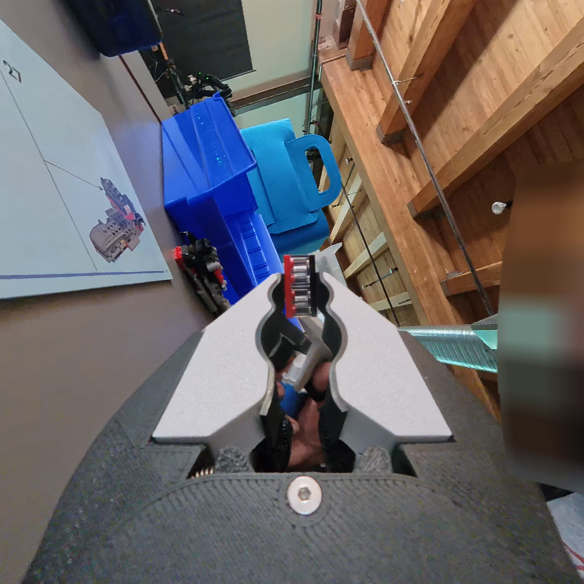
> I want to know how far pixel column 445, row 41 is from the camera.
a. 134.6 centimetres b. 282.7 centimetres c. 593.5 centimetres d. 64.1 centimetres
b.
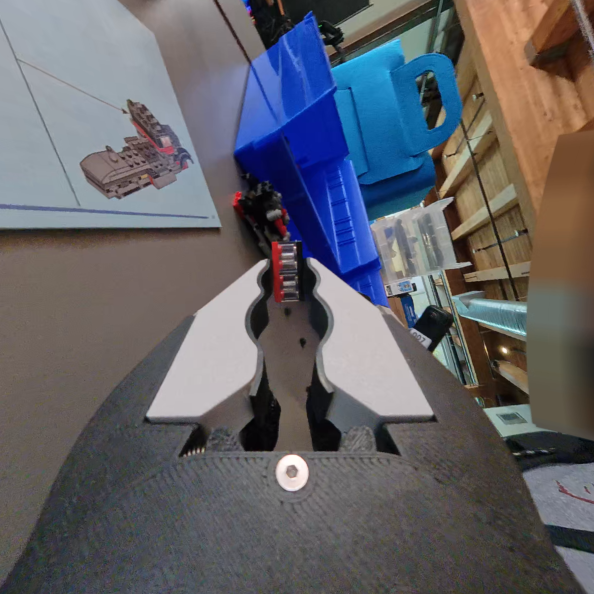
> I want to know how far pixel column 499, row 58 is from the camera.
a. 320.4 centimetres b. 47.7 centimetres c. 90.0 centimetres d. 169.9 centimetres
a.
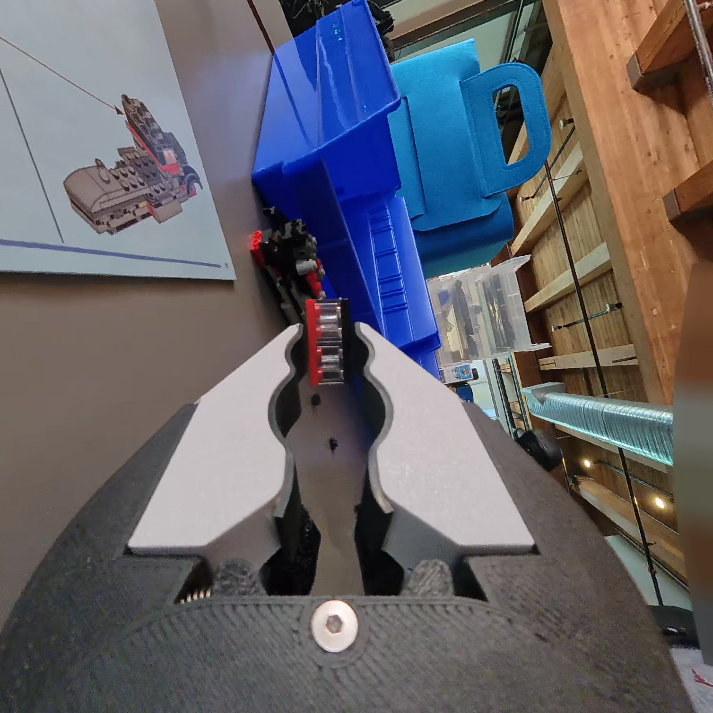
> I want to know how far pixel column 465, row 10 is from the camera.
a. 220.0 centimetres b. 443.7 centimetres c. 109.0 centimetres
b.
